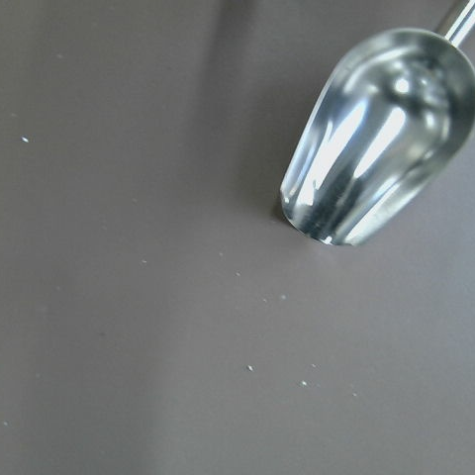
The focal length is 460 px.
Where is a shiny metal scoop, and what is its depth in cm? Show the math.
Location: (396, 109)
Edges: (331, 73), (453, 155)
Size in the image = √((453 − 331)² + (155 − 73)²) = 147 px
Physical size ≈ 9.4 cm
Distance = focal length × physical size / size in the image = 460 × 9.4 / 147 = 29.4 cm
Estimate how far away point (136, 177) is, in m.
0.32
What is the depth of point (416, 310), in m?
0.33
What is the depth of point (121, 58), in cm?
32.3
